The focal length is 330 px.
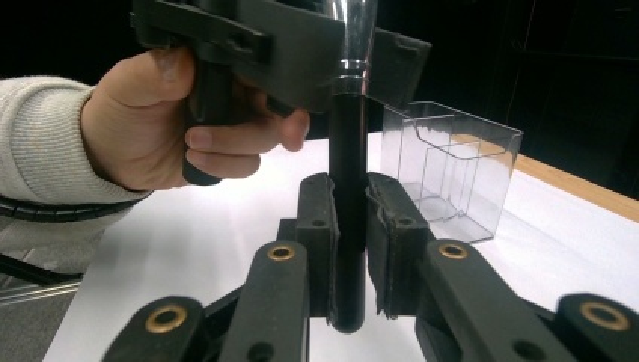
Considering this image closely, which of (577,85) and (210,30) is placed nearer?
(210,30)

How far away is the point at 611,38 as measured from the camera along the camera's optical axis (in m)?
1.11

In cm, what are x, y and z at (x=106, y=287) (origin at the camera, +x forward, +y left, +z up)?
(24.9, 16.3, -8.2)

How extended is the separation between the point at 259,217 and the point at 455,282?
0.29 meters

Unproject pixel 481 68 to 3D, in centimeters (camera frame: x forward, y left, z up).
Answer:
(126.9, -63.3, 43.7)

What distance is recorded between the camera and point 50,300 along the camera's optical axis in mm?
1049

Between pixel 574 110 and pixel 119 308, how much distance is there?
155.3cm

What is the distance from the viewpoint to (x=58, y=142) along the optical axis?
0.607 feet

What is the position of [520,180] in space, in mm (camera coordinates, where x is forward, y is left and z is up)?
(415, -257, 1)

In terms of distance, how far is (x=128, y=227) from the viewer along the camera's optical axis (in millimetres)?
323

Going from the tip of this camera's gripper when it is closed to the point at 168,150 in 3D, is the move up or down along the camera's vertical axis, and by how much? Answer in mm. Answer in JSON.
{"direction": "up", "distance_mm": 25}

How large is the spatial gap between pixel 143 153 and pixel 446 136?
0.27 m

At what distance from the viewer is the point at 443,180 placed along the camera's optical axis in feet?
0.89

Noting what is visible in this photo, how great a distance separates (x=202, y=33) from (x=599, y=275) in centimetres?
32.6

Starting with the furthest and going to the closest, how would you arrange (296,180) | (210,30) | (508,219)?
(296,180) → (508,219) → (210,30)

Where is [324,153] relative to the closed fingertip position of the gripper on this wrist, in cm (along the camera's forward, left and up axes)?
(39.5, 0.0, 4.9)

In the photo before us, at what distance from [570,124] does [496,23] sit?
491 millimetres

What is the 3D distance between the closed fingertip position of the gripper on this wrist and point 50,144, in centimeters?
18.0

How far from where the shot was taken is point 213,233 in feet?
1.03

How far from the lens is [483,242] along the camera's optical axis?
0.30 metres

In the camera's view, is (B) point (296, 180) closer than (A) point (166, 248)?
No

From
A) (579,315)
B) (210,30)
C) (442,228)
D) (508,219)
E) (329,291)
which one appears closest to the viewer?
(579,315)

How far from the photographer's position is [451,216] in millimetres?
281

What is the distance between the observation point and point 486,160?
0.846ft

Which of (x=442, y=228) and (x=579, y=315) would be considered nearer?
(x=579, y=315)

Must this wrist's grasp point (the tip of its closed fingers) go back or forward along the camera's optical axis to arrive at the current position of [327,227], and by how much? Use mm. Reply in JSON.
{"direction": "back", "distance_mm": 43}

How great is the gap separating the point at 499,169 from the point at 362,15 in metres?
0.23
